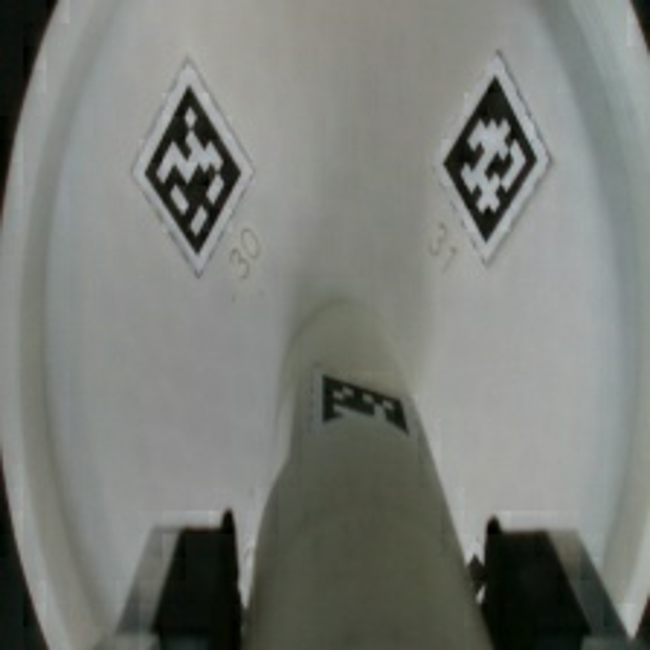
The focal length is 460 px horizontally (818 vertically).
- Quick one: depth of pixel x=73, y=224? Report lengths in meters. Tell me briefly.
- Pixel x=73, y=224 appears at a camera distance of 0.140m.
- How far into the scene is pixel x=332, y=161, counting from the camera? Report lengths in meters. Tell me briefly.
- From the viewpoint of this photo, pixel x=332, y=161 is 0.140m away.
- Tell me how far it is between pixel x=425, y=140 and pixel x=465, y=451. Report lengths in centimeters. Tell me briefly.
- Between pixel x=425, y=140 and pixel x=465, y=451, the distance is 6.0cm.
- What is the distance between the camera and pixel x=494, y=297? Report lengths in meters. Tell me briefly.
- In camera coordinates, pixel x=494, y=297 has a depth of 0.147m.
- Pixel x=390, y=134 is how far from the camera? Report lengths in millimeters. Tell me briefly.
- The estimated depth of pixel x=390, y=134 from the camera is 139mm.
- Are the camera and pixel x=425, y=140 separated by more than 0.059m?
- Yes
